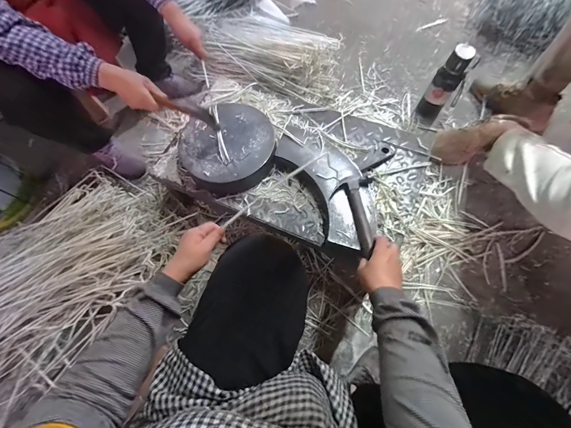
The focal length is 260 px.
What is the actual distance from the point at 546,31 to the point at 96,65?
163.3cm

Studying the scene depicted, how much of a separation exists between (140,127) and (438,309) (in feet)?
4.036

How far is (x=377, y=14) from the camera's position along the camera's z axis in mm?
1297

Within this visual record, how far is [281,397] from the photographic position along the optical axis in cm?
34.4

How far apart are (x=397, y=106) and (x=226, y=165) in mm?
767

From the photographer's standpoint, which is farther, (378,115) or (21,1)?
(378,115)

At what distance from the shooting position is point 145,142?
3.528 ft

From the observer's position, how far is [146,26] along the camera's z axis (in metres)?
0.971

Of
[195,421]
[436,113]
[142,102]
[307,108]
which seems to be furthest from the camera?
[436,113]

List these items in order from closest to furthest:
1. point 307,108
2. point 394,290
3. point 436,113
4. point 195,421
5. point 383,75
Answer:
point 195,421, point 394,290, point 307,108, point 436,113, point 383,75

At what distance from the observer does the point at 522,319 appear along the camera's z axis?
25.88 inches

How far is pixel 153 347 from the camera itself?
1.363 feet

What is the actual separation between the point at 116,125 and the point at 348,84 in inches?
38.97

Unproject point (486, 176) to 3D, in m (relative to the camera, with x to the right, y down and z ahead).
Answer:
(0.689, -0.128, 0.895)

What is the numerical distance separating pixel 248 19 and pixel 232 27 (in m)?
0.131

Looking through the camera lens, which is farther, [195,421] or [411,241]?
[411,241]

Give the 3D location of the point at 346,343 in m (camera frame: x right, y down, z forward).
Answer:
(0.171, 0.361, 0.729)

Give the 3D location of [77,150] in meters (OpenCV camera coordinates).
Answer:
(-0.914, -0.279, 1.149)

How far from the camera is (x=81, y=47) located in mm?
581

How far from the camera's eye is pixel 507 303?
0.736 meters

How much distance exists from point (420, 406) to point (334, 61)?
3.621 feet

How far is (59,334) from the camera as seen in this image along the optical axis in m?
0.695

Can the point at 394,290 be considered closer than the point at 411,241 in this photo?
Yes
